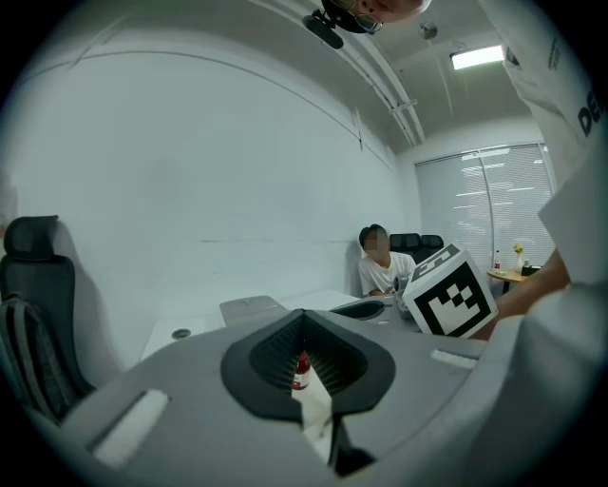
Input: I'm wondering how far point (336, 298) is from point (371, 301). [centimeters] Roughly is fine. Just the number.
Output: 63
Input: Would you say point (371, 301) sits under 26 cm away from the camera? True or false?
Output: True.
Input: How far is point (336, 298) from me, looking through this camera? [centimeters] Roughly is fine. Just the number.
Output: 75
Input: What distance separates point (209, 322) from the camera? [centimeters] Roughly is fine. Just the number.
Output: 44
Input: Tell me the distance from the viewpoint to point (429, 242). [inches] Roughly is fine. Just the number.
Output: 57
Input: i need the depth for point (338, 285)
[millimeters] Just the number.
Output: 990
